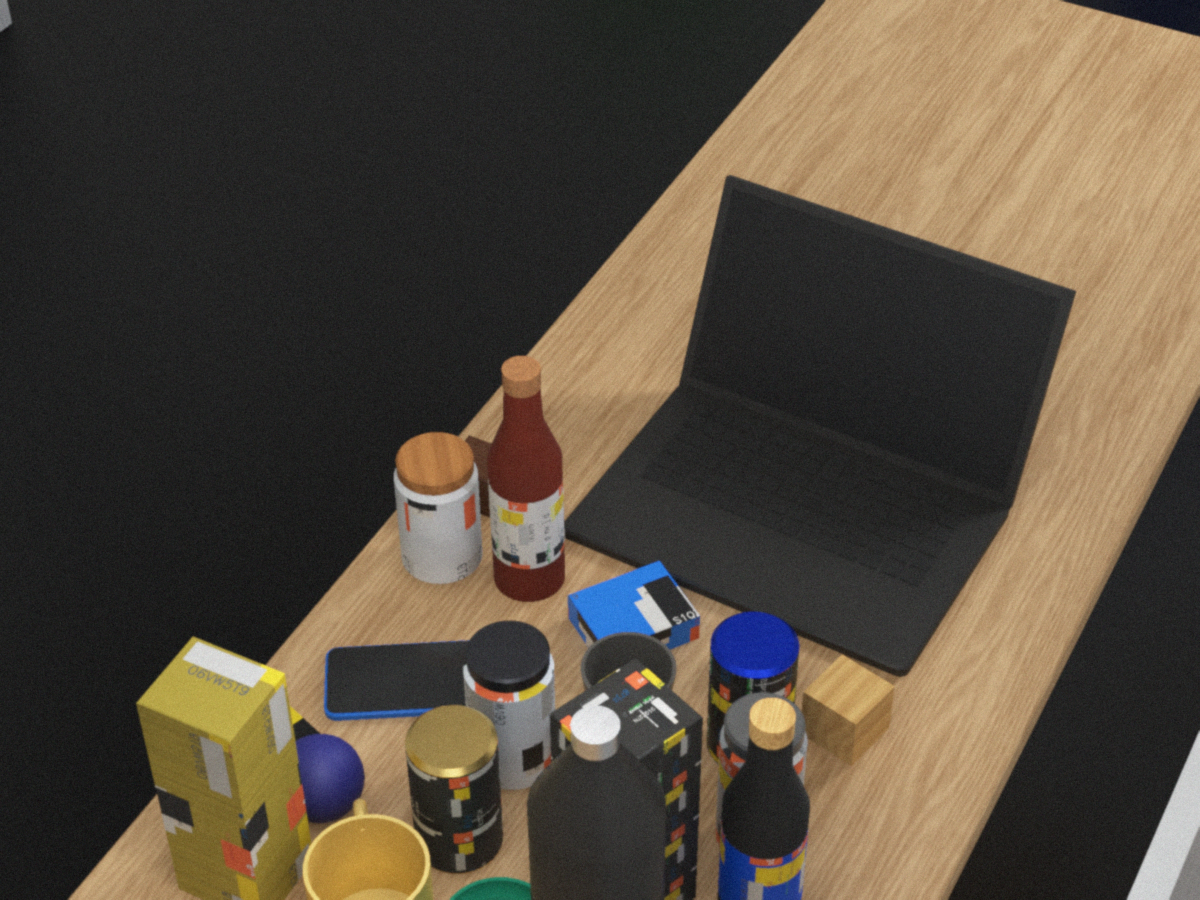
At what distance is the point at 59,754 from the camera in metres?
2.69

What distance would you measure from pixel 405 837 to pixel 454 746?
0.07 metres

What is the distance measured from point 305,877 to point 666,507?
515 mm

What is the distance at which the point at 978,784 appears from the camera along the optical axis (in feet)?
5.60

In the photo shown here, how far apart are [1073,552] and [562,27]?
217.3 cm

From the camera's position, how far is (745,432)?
1979 millimetres

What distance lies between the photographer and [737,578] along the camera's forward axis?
185.0 centimetres

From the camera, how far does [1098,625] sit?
2831 mm

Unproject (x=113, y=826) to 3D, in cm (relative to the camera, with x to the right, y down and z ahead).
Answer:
(-56.9, 44.1, 261.0)

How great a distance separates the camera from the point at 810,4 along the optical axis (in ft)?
12.78

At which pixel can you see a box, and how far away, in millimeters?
[635,608], 1803 millimeters

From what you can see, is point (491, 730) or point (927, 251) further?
point (927, 251)

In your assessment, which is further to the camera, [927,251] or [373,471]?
[373,471]

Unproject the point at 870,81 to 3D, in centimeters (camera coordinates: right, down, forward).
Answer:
(29.1, -39.6, 239.9)

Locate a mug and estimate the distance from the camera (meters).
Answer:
(368,860), 1.611 meters

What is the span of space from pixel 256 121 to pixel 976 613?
2.12 m

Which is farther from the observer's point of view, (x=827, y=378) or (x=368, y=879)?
(x=827, y=378)

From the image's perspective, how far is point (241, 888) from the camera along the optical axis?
5.229 ft

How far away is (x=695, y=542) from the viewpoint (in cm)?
188.0
